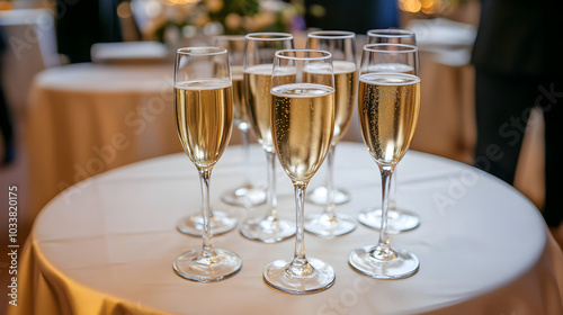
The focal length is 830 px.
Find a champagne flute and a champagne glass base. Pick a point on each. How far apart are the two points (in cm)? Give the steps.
Champagne flute: pixel (302, 153), depth ≈ 75.5 cm
Champagne glass base: pixel (298, 281), depth ≈ 77.1 cm
Offset in the image plane ≈ 11.9 cm
Depth offset = 77.1 - 75.5 = 1.6 cm
Total distance = √(offset in the image plane² + depth offset²) = √(11.9² + 1.6²) = 12.0 cm
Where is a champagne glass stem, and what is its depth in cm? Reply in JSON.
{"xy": [300, 235], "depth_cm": 78.4}
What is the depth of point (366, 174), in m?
1.060
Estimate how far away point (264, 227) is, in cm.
89.8
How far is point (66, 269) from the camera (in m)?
0.790
